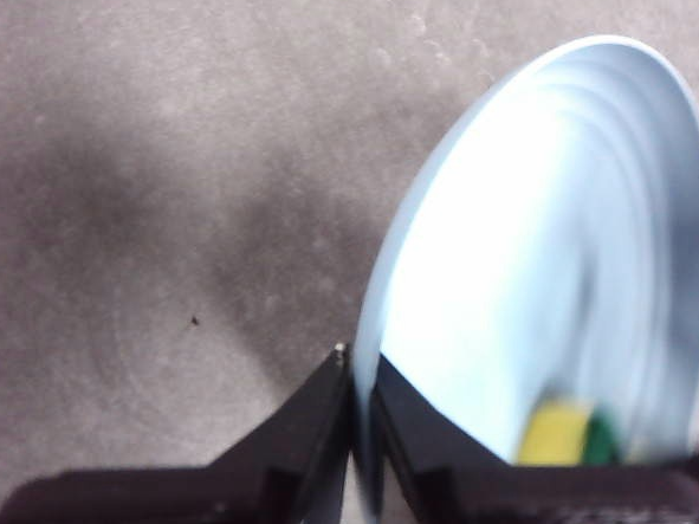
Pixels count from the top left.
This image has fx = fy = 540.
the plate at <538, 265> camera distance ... 18.4 cm
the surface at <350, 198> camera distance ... 28.4 cm
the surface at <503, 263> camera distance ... 17.2 cm
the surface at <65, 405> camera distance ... 21.8 cm
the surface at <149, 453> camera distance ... 22.2 cm
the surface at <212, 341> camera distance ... 24.1 cm
